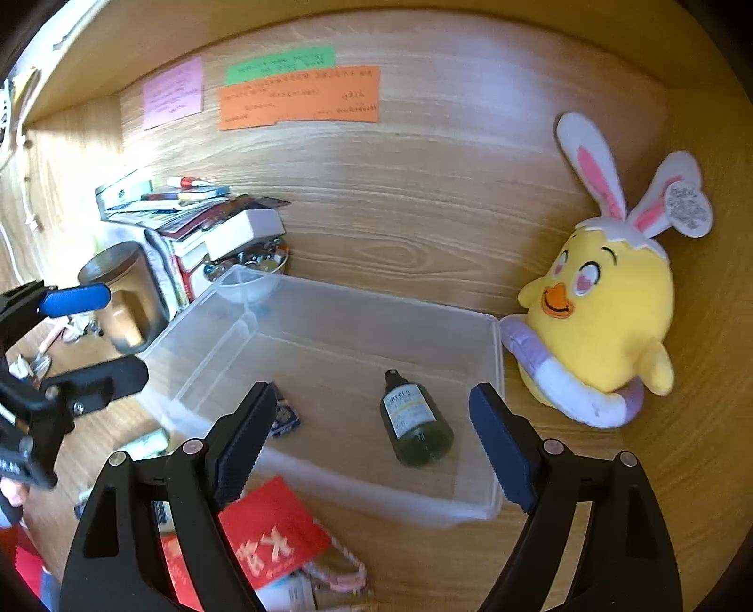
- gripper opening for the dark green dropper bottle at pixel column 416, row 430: 1.5 inches
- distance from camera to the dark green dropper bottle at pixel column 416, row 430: 6.7 inches
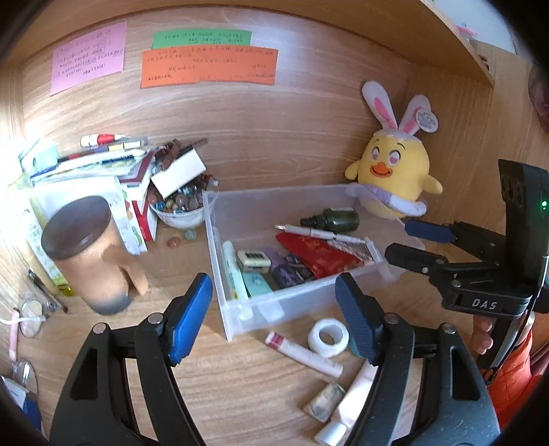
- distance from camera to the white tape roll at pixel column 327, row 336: 8.0 inches
